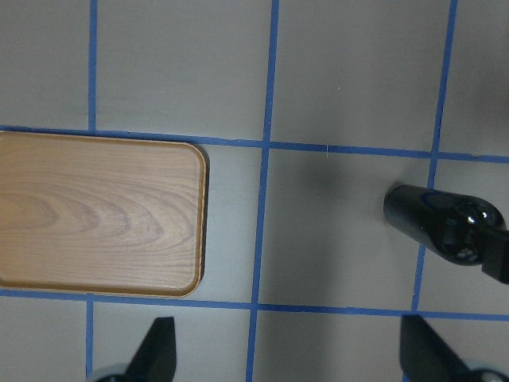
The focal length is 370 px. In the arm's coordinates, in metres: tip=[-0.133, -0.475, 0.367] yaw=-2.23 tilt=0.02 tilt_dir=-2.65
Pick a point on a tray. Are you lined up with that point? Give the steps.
Tray: pixel (103, 214)
Going straight down, the gripper lands at: (260, 202)
Offset right in the image ≈ -0.223 m
Offset up in the image ≈ -0.012 m
Image right, in the arm's axes = (cos(yaw), sin(yaw)) = (cos(-2.23), sin(-2.23)) = (-0.612, -0.790)
Image up, in the arm's axes = (-sin(yaw), cos(yaw)) = (0.790, -0.612)
Move = offset right * image right + offset up * image up = -0.223 * (-0.612, -0.790) + (-0.012) * (0.790, -0.612) = (0.127, 0.184) m
New position = tip + move = (-0.133, -0.475) + (0.127, 0.184) = (-0.006, -0.291) m
Length of the move = sqrt(0.127^2 + 0.184^2) = 0.224 m
Lined up (within 0.02 m)? 0.224 >= 0.02, so no
